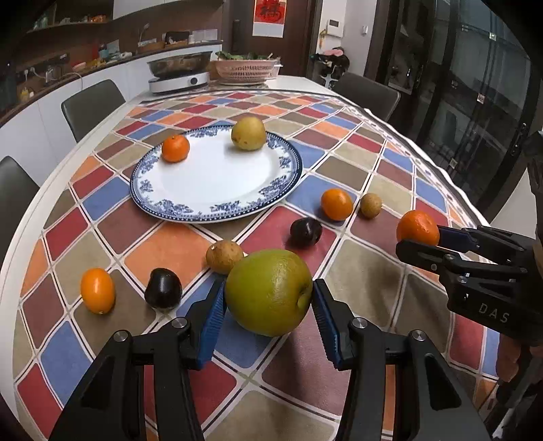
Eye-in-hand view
<question>Please tell me the depth of the point at (178, 200) as seen from the camera. Report lengths in cm. Tell me briefly.</question>
<answer>Roughly 19.7 cm from the viewpoint.</answer>
<question>Depth reading at the point at (336, 68) in cm? Tell me briefly.</question>
<answer>It's roughly 149.6 cm from the lens.</answer>
<question>What's the distance to the point at (342, 320) from the camera position in cm? Tell me briefly.</question>
<answer>Maybe 7.8 cm.</answer>
<question>How far is the point at (165, 97) from me, looking through this camera in cm? Tell me briefly.</question>
<answer>53.1 cm.</answer>
<question>Can you tell how far the point at (116, 175) is from the camera in cm? Tell me briefly.</question>
<answer>23.6 cm, roughly.</answer>
<question>The point at (391, 195) is how far from the camera in cm? Tell me briefly.</question>
<answer>It's about 24.6 cm away.</answer>
